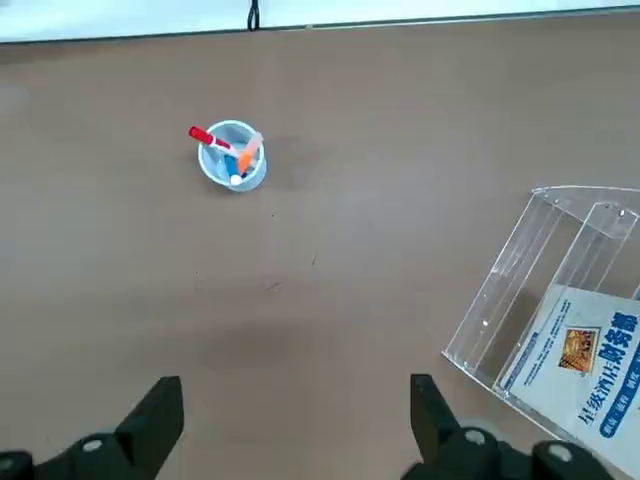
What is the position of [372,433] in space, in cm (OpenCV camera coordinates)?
(8.5, 31.8, 63.8)

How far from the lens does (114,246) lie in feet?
2.06

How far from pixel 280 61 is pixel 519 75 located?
1.309ft

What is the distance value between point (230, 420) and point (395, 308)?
1.074 feet

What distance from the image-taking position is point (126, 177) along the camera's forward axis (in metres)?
0.63

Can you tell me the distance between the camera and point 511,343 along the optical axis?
0.64m

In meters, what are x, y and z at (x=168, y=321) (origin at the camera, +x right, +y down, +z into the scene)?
(-0.249, 0.130, 0.629)

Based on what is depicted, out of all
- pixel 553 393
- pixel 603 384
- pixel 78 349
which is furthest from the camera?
pixel 78 349

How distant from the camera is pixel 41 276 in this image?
62.4cm

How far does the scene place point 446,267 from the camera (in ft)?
2.10

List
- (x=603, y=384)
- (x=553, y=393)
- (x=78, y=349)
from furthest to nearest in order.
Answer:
(x=78, y=349), (x=553, y=393), (x=603, y=384)

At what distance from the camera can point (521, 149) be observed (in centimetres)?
64.3

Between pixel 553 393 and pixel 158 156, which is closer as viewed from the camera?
pixel 553 393

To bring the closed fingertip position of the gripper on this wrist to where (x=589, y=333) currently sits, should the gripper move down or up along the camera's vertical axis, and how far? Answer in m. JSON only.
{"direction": "down", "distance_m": 0.058}

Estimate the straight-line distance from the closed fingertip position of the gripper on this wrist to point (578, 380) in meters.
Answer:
0.45

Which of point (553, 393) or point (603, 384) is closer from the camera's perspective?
point (603, 384)

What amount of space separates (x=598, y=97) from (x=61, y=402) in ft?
3.35

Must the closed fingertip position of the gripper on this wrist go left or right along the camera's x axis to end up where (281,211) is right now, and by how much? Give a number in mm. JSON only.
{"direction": "left", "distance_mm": 56}

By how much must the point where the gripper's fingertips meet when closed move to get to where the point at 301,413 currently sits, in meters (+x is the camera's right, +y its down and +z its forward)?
(-0.024, 0.228, 0.479)

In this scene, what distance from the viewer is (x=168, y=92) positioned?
0.63m

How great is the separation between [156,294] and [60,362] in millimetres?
191

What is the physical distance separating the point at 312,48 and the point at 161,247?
41.0 centimetres

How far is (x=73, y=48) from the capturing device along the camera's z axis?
0.63 metres

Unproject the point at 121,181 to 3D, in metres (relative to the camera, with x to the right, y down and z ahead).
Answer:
(-0.326, -0.098, 0.628)

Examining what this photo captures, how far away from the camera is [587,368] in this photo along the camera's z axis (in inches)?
17.88

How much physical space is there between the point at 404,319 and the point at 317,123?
13.90 inches
